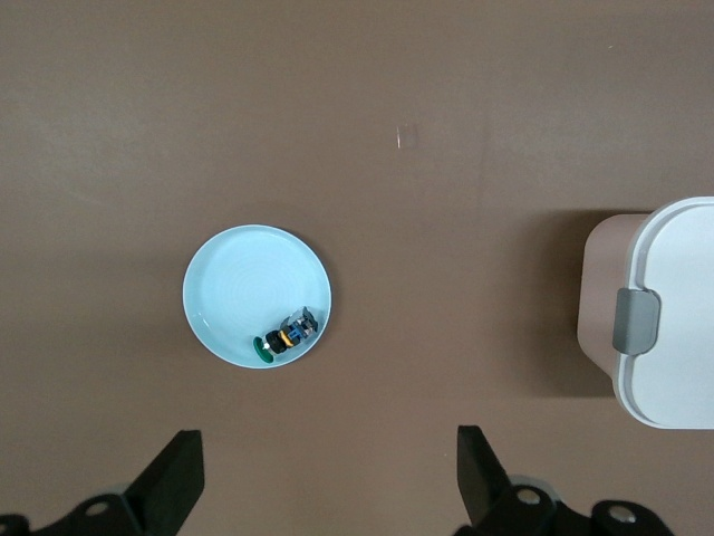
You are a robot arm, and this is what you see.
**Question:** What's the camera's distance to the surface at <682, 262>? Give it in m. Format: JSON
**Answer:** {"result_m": 0.407}

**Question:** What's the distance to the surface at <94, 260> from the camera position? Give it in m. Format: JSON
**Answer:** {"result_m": 0.548}

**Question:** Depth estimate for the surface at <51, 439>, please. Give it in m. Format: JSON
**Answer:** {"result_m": 0.592}

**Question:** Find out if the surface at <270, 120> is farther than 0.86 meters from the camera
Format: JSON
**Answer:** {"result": false}

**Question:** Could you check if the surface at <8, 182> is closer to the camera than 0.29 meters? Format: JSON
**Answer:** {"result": false}

